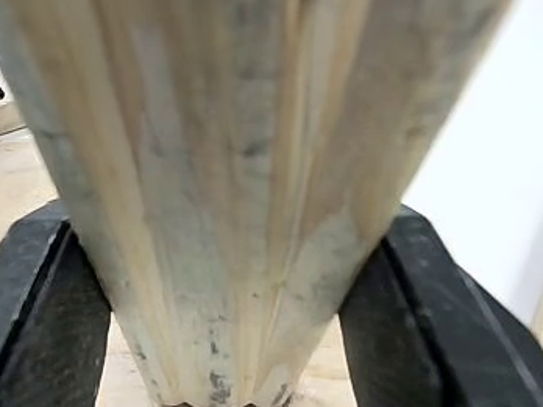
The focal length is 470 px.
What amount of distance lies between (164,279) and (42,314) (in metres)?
0.02

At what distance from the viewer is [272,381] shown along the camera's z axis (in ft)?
0.35

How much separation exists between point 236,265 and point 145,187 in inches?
0.72

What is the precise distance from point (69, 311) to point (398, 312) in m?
0.04

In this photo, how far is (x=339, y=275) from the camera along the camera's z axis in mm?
73

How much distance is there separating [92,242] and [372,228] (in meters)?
0.04

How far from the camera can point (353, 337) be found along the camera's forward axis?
0.08 meters

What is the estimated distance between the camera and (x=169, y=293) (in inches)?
2.87

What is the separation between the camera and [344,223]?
6.3 centimetres

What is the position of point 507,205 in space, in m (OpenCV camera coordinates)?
(0.093, 0.000, 0.199)

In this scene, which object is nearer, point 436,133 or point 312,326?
point 436,133

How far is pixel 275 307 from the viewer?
0.254ft

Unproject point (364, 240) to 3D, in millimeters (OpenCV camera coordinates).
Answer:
(13, 5, 67)

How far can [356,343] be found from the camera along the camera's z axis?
0.08 meters

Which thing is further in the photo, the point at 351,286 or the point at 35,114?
the point at 351,286

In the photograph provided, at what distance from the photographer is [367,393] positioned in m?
0.07

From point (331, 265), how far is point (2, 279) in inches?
1.77

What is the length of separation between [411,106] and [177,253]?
3.5cm

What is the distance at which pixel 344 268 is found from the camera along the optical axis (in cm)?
7.2

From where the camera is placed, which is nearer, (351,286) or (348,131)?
(348,131)

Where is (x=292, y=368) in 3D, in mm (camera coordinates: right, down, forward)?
(4, 35, 104)
